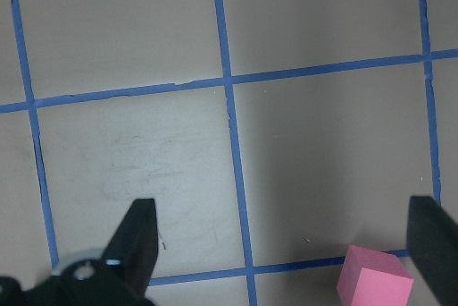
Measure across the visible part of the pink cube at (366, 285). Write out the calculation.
True size ≈ 8.2 cm
Endpoints: (338, 278), (409, 296)
Apparent size = sqrt((409 - 338)^2 + (296 - 278)^2) = 73 px
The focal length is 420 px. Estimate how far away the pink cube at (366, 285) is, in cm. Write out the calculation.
Distance from the camera = focal length * true size / apparent size = 420 * 8.2 / 73 = 47.2 cm
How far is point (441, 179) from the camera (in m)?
0.506
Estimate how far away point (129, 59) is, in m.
0.494
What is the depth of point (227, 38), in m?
0.493
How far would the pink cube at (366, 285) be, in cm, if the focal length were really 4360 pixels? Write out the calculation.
Distance from the camera = focal length * true size / apparent size = 4360 * 8.2 / 73 = 489.8 cm
